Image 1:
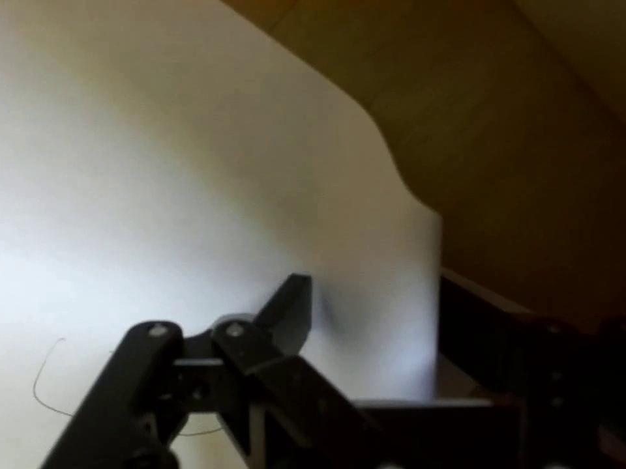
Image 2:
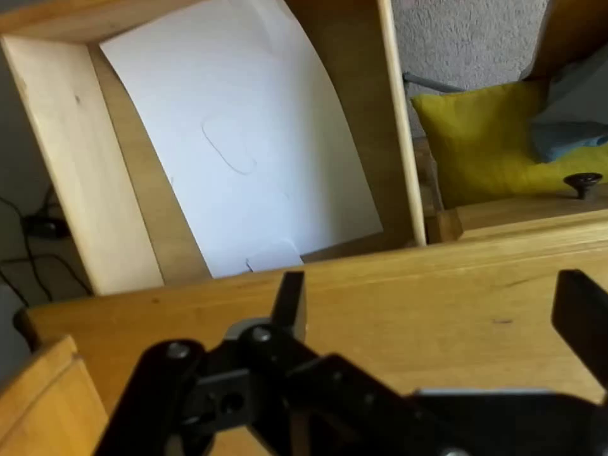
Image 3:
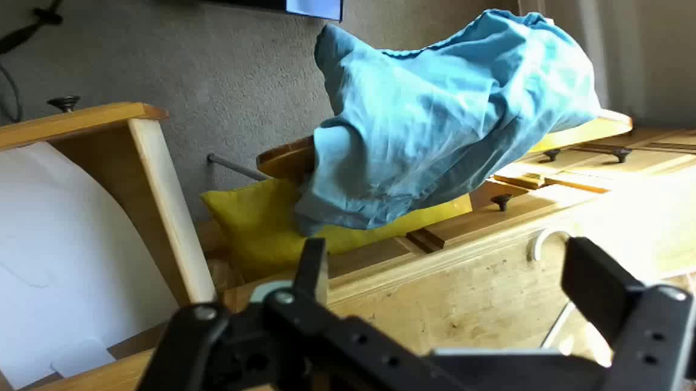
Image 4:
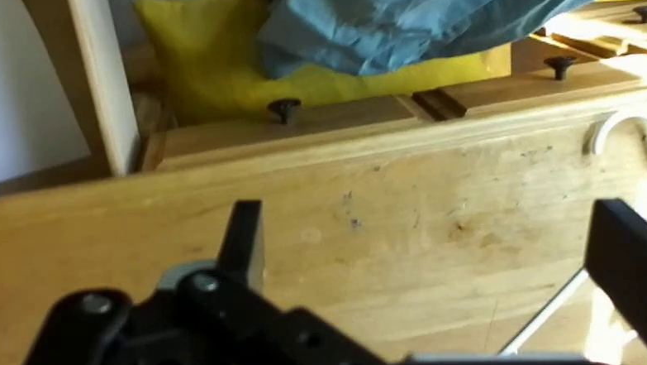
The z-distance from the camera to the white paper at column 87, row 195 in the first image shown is 137 millimeters.
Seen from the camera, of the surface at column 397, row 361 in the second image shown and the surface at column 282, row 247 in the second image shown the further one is the surface at column 282, row 247 in the second image shown.
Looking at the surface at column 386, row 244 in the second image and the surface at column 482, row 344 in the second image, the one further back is the surface at column 386, row 244 in the second image.
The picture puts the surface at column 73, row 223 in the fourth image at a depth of 453 millimeters.
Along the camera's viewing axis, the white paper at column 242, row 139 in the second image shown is 512 millimeters out.
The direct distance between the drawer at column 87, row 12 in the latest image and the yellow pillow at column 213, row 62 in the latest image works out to 223 millimeters.
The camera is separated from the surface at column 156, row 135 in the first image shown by 131 millimeters.
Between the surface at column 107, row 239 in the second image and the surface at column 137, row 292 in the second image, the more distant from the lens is the surface at column 107, row 239 in the second image.
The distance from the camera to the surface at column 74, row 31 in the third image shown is 1054 millimeters.
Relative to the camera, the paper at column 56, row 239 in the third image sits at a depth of 550 millimeters.
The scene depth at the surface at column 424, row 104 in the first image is 137 millimeters.
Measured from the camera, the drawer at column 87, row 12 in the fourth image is 454 millimeters away.
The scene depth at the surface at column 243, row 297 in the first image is 155 millimeters.
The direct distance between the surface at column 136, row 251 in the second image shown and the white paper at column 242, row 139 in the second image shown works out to 176 millimeters.
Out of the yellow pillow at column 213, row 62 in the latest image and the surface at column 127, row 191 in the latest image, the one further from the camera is the yellow pillow at column 213, row 62 in the latest image.
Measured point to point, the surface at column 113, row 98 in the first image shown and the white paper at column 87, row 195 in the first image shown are 30 millimeters apart.
